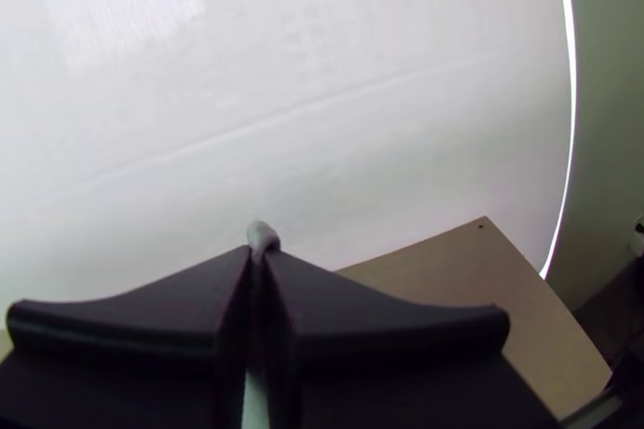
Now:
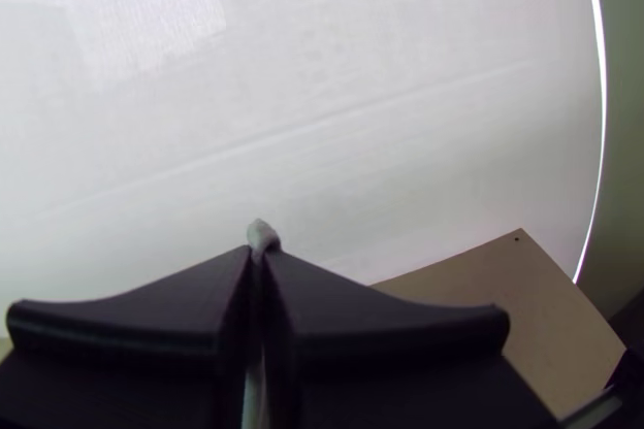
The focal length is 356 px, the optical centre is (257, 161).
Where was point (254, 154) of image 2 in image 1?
[232, 136]
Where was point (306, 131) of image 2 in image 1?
[283, 114]
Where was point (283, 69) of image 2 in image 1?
[260, 53]
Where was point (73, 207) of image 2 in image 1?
[58, 191]
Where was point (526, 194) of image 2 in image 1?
[505, 177]
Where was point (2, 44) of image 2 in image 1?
out of view
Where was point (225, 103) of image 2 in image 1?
[203, 87]
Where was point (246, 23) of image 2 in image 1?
[223, 8]
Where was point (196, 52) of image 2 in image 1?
[174, 37]
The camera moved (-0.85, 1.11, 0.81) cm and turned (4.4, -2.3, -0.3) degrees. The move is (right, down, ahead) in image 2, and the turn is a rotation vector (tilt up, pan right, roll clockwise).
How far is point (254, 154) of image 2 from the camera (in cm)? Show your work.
In image 1: (232, 136)
Lens distortion: small
With the camera's turn undone = (232, 136) rotated by (-4.4, 2.3, 0.3) degrees = (246, 163)
Disparity in y = 163 - 154 = 9 px, too small to triangulate
Depth by eye ≈ 41.1 cm
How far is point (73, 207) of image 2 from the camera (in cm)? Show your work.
In image 1: (58, 191)
Lens distortion: too large to triangulate
Depth by eye ≈ 43.8 cm
